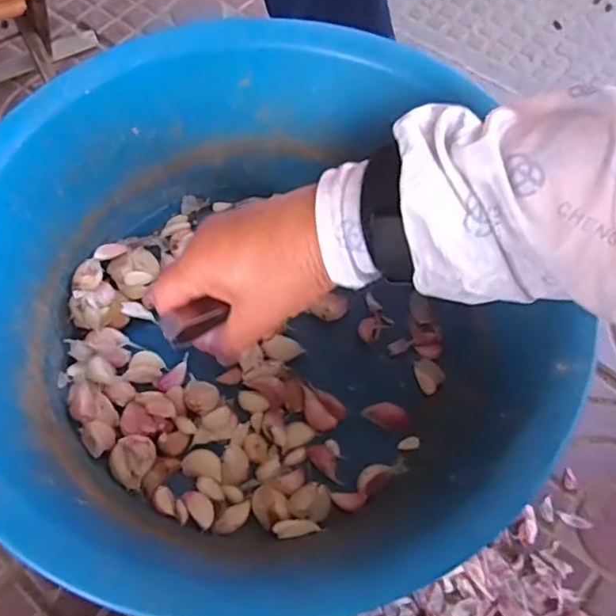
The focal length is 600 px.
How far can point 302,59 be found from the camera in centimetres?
39.6

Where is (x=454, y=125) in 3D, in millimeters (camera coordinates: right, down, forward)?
(61, -77, 258)

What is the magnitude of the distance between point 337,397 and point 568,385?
17.2 cm

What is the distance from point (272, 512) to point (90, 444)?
4.81 inches

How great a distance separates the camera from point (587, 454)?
72.5cm

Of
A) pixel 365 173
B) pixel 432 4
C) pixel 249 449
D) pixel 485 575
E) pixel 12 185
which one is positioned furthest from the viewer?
pixel 432 4

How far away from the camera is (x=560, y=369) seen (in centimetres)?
29.2

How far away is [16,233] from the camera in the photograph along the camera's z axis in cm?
35.3

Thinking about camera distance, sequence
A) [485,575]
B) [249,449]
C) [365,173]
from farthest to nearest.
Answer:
[485,575] → [249,449] → [365,173]

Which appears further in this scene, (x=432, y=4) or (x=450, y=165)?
(x=432, y=4)

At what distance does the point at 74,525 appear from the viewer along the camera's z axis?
0.27 m

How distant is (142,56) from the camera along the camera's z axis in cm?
37.4

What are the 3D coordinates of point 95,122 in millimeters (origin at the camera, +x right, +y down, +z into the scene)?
(-140, -122, 382)

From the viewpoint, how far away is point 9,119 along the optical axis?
1.132 feet

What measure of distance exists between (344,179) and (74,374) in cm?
23.5

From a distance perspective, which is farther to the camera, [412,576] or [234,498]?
[234,498]

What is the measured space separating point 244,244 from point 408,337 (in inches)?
7.23

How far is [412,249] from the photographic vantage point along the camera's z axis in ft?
0.84

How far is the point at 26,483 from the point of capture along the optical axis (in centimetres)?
27.5

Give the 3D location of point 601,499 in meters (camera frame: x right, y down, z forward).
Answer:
(0.323, 0.212, 0.703)

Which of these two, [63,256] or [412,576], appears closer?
[412,576]

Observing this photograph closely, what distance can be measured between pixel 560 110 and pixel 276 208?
127 mm

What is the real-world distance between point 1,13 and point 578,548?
2.381 feet
